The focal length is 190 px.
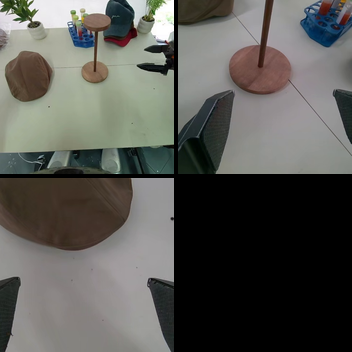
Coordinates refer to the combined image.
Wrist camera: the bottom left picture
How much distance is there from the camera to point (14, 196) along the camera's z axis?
22.2cm

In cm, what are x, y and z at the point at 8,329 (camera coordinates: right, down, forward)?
(-3.6, 2.9, 8.0)

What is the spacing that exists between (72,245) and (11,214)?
8.9 cm

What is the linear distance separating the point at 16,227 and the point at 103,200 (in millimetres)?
120

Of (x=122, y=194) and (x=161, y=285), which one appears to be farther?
(x=122, y=194)

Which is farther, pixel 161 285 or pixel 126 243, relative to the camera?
pixel 126 243

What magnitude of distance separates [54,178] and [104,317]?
0.171 m

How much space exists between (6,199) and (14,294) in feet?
0.570

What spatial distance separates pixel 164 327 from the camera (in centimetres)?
9.1

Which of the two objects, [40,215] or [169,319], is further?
[40,215]

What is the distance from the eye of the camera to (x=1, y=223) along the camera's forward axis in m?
0.260

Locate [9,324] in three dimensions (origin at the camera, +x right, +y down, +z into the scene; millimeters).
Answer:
(-36, 28, 84)

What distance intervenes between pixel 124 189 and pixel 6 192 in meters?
0.159

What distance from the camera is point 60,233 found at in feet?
0.798

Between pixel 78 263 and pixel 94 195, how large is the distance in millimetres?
89

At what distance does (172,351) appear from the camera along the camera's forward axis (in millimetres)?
84

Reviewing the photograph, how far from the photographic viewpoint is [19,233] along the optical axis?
0.834 ft

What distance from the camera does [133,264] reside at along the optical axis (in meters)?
0.252

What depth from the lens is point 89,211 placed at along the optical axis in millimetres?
241

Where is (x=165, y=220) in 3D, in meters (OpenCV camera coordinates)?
(0.112, -0.064, 0.283)

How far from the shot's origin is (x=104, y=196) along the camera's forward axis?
24.7 centimetres
